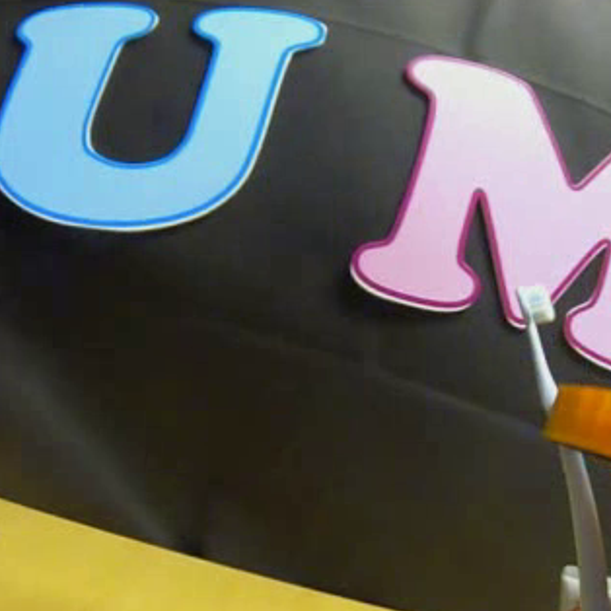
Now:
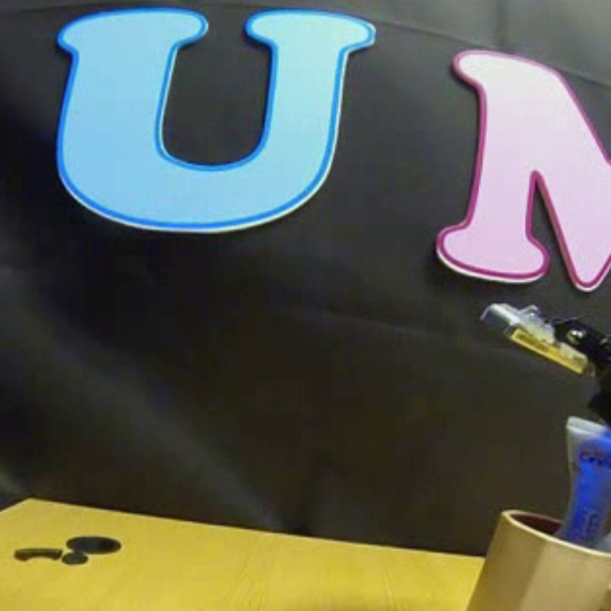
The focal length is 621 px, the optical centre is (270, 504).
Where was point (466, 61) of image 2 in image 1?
[421, 66]
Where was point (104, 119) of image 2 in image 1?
[40, 110]
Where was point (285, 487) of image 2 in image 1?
[179, 503]
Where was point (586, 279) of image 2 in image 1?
[522, 314]
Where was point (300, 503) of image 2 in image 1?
[193, 522]
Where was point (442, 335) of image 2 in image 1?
[348, 361]
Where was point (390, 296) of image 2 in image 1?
[298, 314]
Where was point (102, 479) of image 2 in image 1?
[5, 470]
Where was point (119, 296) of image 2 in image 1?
[32, 289]
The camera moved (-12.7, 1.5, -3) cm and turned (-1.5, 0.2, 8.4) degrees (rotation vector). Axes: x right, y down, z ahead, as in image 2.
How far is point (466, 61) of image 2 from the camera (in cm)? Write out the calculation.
Match in image 1: (421, 66)
Lens distortion: too large to triangulate
Depth ≈ 47.0 cm
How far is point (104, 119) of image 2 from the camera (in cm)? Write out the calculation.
Match in image 1: (40, 110)
Lens distortion: too large to triangulate
Depth ≈ 49.7 cm
